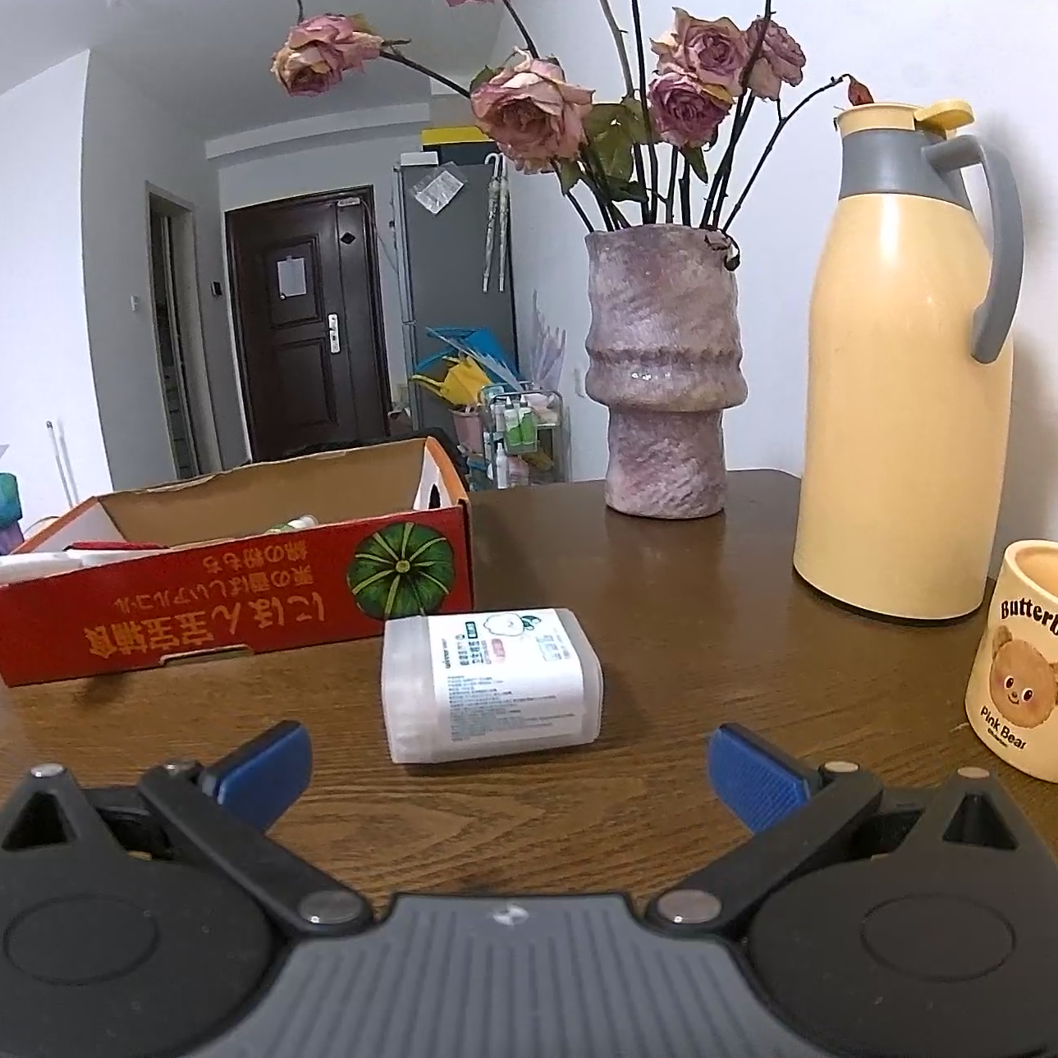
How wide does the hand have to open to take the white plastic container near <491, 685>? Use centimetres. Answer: About 8.0 cm.
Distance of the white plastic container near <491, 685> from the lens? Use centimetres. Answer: About 21.5 cm.
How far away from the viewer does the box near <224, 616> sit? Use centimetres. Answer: About 30.5 cm.
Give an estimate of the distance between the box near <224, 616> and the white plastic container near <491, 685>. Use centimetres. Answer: About 17.4 cm.
